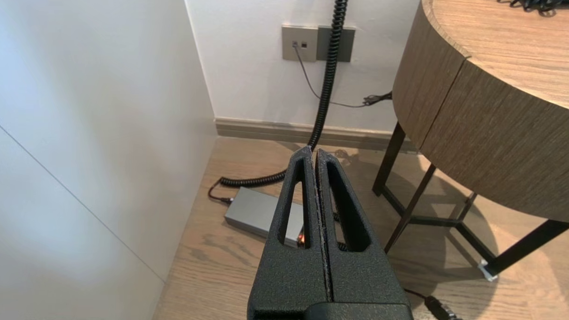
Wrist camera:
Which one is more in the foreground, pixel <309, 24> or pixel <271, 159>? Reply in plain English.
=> Pixel <309, 24> is closer to the camera.
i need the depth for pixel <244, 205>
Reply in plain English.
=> Roughly 83.7 cm from the viewpoint.
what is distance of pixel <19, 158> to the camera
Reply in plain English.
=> About 36.2 cm.
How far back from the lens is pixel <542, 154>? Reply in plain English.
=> Estimated at 31.1 cm.
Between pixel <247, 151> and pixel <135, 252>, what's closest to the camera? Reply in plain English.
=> I'd say pixel <135, 252>.
